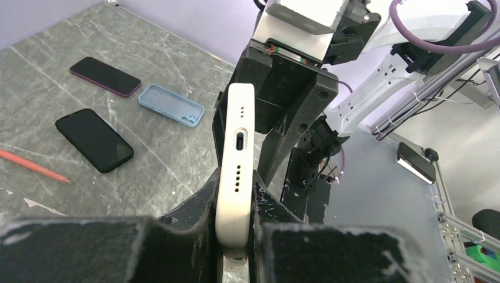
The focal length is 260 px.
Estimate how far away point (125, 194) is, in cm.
47.8
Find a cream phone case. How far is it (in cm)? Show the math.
Position in the image: (236, 175)
Edge pixels: (221, 170), (251, 172)
Size in the image = √((251 - 221)² + (172 - 170)²) = 30 px
Physical size ≈ 1.2 cm
Depth = focal length · physical size / size in the image = 260 · 1.2 / 30 = 10.4 cm
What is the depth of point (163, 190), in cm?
50.9
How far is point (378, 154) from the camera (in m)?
0.846
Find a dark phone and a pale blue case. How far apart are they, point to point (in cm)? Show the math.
Dark phone: pixel (412, 160), depth ≈ 86.5 cm
Pale blue case: pixel (158, 99), depth ≈ 63.3 cm
Offset in the image plane ≈ 80.2 cm
Depth offset = 86.5 - 63.3 = 23.2 cm
Distance = √(offset in the image plane² + depth offset²) = √(80.2² + 23.2²) = 83.5 cm
